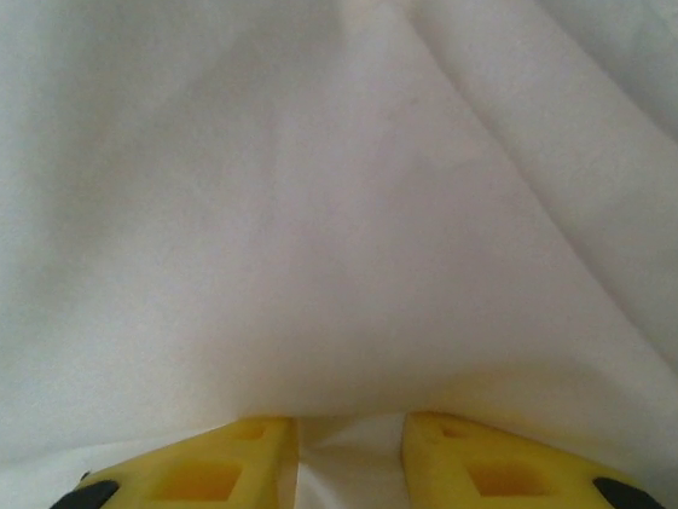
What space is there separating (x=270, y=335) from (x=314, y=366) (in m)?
0.012

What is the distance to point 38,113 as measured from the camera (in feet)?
0.394

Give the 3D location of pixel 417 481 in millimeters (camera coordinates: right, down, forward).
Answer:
(14, 41, 85)

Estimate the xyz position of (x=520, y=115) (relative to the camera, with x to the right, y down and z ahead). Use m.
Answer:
(0.028, -0.021, 0.071)

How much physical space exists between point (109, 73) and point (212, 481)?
0.088 metres

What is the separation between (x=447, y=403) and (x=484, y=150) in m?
0.046

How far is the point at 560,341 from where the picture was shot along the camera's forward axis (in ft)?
0.252

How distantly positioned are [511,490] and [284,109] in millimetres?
75

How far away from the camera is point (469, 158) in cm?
7.6

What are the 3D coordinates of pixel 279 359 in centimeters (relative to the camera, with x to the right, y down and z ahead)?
(-1.3, 2.3, 10.2)

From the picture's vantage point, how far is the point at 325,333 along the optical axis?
95mm

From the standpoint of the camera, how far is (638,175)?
0.216 feet

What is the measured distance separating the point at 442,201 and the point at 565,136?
21 mm

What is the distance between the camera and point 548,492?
0.208ft

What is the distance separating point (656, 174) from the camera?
0.213 ft

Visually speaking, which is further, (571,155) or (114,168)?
(114,168)

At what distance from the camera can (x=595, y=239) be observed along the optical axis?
0.071m

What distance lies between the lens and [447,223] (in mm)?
80

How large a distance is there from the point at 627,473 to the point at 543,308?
31mm

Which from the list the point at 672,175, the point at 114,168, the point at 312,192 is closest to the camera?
the point at 672,175

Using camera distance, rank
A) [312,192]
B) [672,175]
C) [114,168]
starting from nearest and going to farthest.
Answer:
[672,175], [312,192], [114,168]

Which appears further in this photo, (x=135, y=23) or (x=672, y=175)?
(x=135, y=23)
